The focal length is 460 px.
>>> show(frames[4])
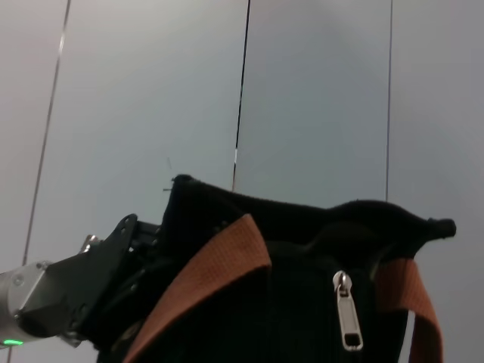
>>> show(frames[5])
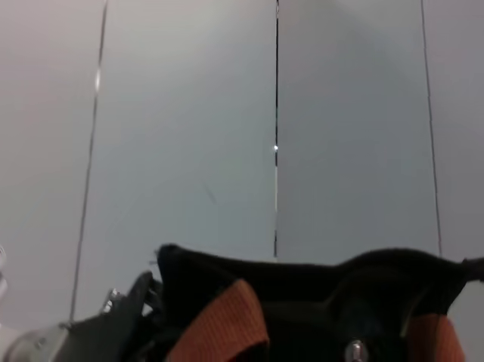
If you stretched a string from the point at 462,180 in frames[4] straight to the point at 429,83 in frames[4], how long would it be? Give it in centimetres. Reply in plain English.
I get 16.4 cm.
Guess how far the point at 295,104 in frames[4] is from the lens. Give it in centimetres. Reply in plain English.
Somewhere near 92.5 cm.
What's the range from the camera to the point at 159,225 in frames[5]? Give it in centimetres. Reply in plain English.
Roughly 87.7 cm from the viewpoint.
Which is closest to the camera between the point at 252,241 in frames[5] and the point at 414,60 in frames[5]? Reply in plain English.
It's the point at 414,60 in frames[5].
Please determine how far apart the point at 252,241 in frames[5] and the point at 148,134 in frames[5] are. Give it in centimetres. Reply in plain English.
The distance is about 31.0 cm.
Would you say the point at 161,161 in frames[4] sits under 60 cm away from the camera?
Nope.
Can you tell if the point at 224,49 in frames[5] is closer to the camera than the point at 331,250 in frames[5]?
Nope.
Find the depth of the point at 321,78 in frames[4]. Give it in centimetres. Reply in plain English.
Around 88.4 cm.
